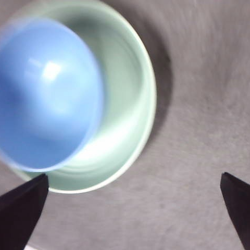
The horizontal and vertical correction to target the bowl seen at (37,97) is 11.4 centimeters left and 0.2 centimeters up.
Looking down the gripper's axis, the fingertips are behind the bowl seen at (37,97) by 16.4 centimeters.
